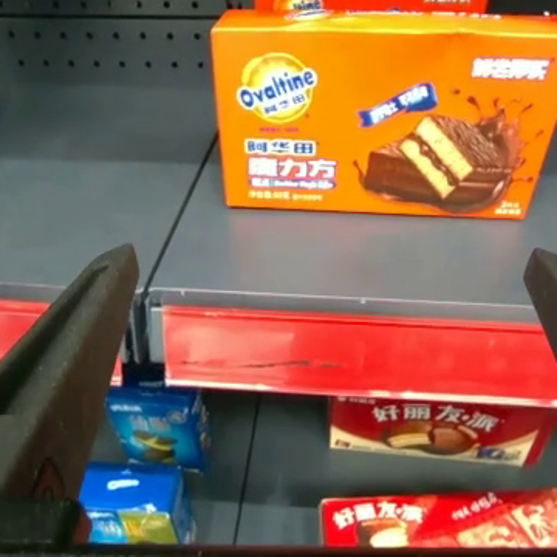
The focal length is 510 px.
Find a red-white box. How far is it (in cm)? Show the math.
Position in the image: (447, 430)
Edges: (330, 424), (548, 438)
Apparent size = sqrt((548 - 330)**2 + (438 - 424)**2) = 218 px
Actual size ~ 26.2 cm
Depth = focal length * actual size / apparent size = 510 * 26.2 / 218 = 61.3 cm
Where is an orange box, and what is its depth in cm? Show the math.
Position in the image: (389, 109)
Edges: (217, 110), (555, 117)
Apparent size = sqrt((555 - 217)**2 + (117 - 110)**2) = 338 px
Actual size ~ 18.5 cm
Depth = focal length * actual size / apparent size = 510 * 18.5 / 338 = 27.9 cm
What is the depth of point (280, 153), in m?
0.299
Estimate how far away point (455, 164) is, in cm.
29.3
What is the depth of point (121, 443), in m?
0.606
